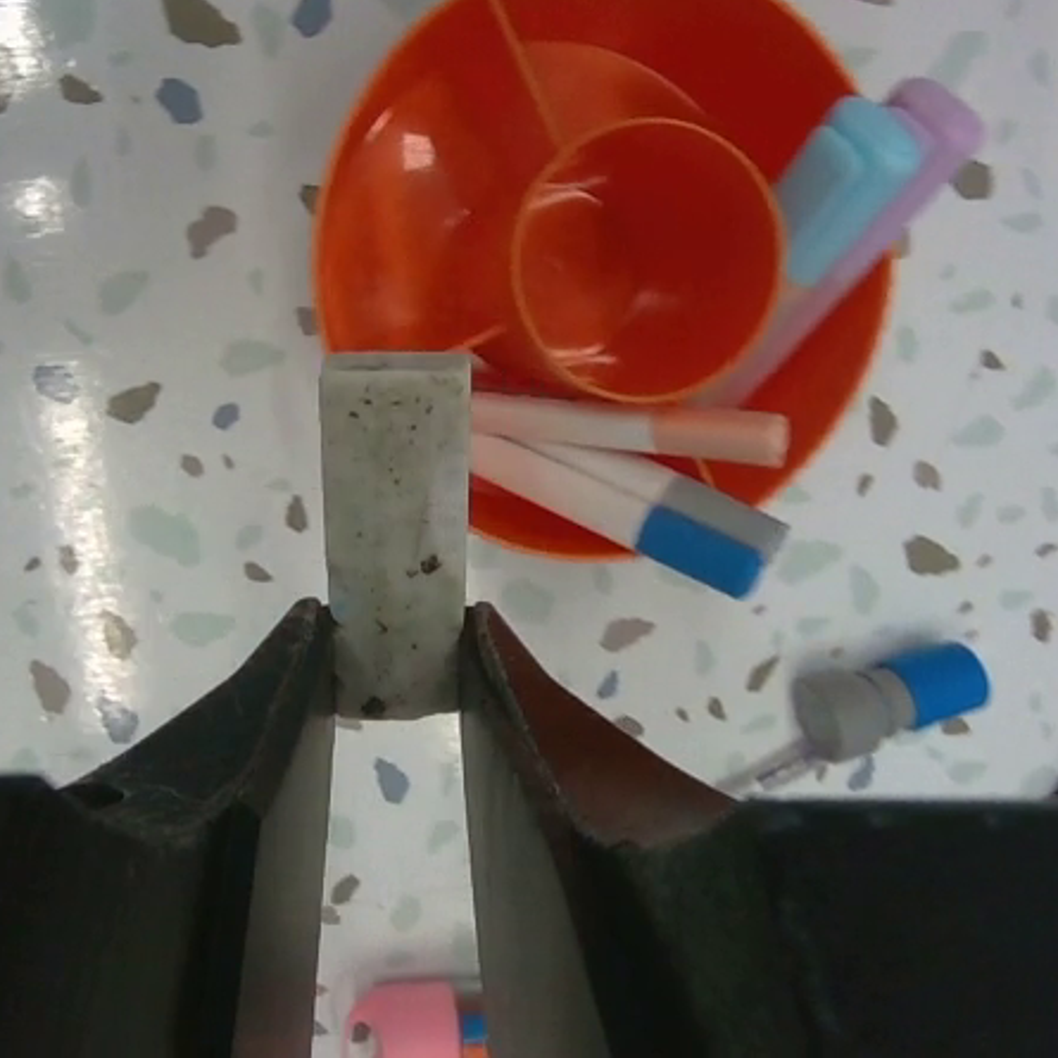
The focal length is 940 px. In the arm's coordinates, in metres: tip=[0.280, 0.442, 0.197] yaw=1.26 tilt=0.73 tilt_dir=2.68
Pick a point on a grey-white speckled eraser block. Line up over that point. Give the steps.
Grey-white speckled eraser block: pixel (393, 490)
Spot straight below the gripper: (397, 614)
Error right in the picture ≈ -0.003 m
Error up in the picture ≈ 0.023 m
Picture right, in the arm's axes = (cos(yaw), sin(yaw)) = (cos(1.26), sin(1.26)) = (0.306, 0.952)
Picture up, in the arm's axes = (-sin(yaw), cos(yaw)) = (-0.952, 0.306)
Move = error right × picture right + error up × picture up = -0.003 × (0.306, 0.952) + 0.023 × (-0.952, 0.306) = (-0.023, 0.004) m
Target = tip + move = (0.280, 0.442) + (-0.023, 0.004) = (0.257, 0.446) m
Distance to move = √((-0.023)² + 0.004²) = 0.023 m
Already lined up (within 0.02 m)? 0.023 ≥ 0.02, so no
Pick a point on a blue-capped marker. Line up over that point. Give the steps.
Blue-capped marker: pixel (674, 536)
Spot straight below the gripper: (397, 614)
Error right in the picture ≈ 0.079 m
Error up in the picture ≈ -0.003 m
Picture right, in the arm's axes = (cos(yaw), sin(yaw)) = (cos(1.26), sin(1.26)) = (0.306, 0.952)
Picture up, in the arm's axes = (-sin(yaw), cos(yaw)) = (-0.952, 0.306)
Move = error right × picture right + error up × picture up = 0.079 × (0.306, 0.952) + (-0.003) × (-0.952, 0.306) = (0.027, 0.074) m
Target = tip + move = (0.280, 0.442) + (0.027, 0.074) = (0.307, 0.516) m
Distance to move = √(0.027² + 0.074²) = 0.079 m
Already lined up (within 0.02 m)? 0.079 ≥ 0.02, so no
